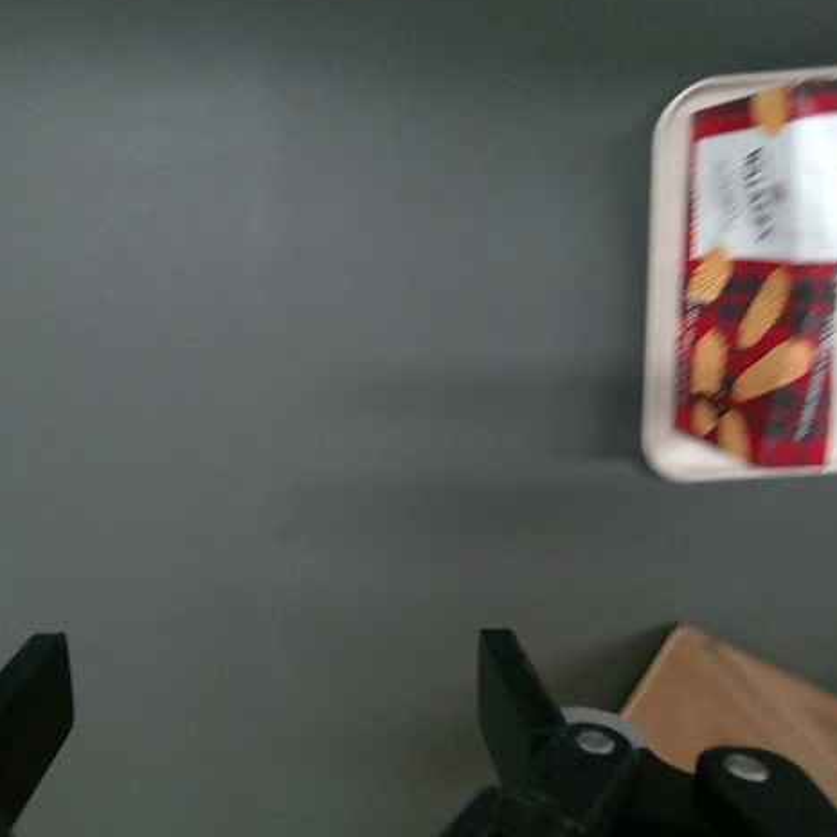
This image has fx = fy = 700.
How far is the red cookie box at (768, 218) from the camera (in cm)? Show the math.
Physical span ≈ 20.3 cm
Edges: (738, 455), (785, 87)
Span in the image = √((785 - 738)² + (455 - 87)²) = 371 px
Depth = focal length · physical span / span in the image = 700 · 20.3 / 371 = 38.3 cm
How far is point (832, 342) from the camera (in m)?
0.374
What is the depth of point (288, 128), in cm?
45.4
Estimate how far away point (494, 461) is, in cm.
50.3
